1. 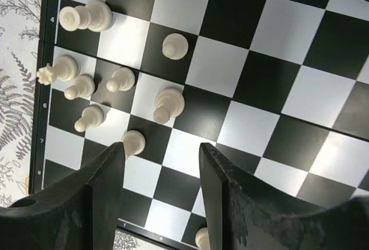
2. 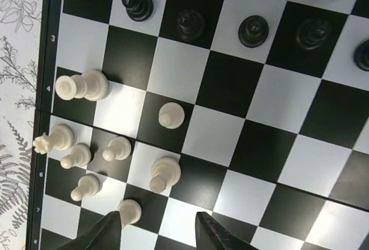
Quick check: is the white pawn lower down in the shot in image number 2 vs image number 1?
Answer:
yes
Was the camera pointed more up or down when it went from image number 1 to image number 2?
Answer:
up
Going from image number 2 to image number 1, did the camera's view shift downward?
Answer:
yes
